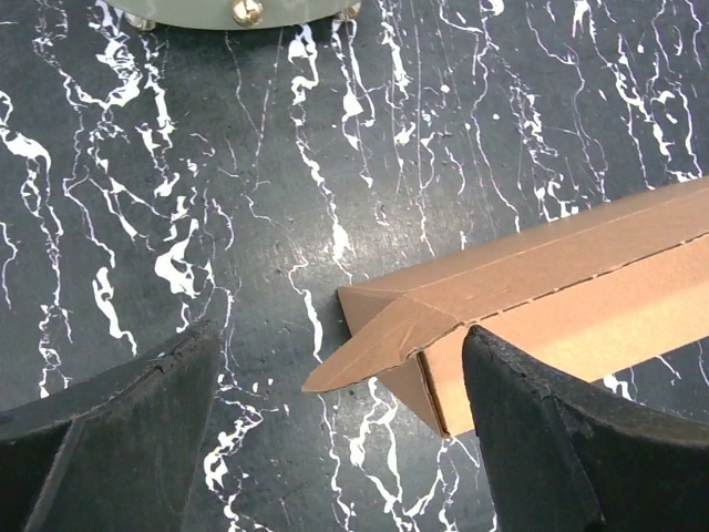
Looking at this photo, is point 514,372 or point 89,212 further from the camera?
point 89,212

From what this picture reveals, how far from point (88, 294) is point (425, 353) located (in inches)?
10.61

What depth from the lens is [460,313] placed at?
0.168 m

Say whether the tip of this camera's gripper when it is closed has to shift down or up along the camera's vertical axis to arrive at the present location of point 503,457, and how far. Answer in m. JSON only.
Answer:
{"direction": "down", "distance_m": 0.024}

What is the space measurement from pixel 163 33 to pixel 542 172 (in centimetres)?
32.3

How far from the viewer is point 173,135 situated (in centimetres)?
36.0

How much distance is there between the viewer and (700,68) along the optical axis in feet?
1.431

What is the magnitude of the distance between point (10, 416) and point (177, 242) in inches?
11.60

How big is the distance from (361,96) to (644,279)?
0.842 feet

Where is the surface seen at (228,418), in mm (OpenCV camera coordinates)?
(-93, 113, 352)

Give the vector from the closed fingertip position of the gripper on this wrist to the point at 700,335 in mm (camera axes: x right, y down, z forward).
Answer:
(158, 12, 62)

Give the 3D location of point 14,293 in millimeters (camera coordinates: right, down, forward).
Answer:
(-243, 19, 335)

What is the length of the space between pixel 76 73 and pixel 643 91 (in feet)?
1.539

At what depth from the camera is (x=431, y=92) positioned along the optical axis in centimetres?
39.5

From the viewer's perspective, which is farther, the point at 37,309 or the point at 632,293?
the point at 37,309

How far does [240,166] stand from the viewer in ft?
1.202

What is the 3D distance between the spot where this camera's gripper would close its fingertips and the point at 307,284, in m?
0.221

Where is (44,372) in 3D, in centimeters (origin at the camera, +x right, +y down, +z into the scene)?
(-22.1, 7.6, 33.4)

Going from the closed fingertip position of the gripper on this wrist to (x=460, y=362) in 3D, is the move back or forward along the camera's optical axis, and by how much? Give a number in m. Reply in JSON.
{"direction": "forward", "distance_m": 0.045}

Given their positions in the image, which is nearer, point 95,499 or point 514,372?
point 95,499

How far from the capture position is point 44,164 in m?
0.344

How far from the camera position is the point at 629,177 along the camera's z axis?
1.369ft

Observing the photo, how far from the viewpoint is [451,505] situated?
37.2 centimetres

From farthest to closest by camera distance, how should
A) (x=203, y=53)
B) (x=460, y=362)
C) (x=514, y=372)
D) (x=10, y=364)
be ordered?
1. (x=203, y=53)
2. (x=10, y=364)
3. (x=460, y=362)
4. (x=514, y=372)

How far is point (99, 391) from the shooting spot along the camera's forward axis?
0.285 feet

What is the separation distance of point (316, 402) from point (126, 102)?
0.879ft

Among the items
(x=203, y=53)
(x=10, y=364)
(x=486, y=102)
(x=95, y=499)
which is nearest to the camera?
(x=95, y=499)
